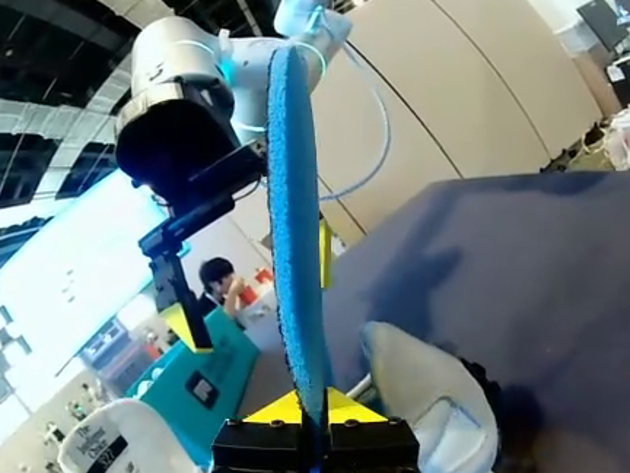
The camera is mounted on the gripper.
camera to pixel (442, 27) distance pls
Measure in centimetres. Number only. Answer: 175.1
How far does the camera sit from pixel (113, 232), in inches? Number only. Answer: 52.8
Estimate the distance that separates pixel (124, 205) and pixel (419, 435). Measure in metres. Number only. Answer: 1.704
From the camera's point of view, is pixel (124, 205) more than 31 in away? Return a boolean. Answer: True
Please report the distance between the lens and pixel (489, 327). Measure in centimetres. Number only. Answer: 23.3
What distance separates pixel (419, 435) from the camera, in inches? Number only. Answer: 3.6
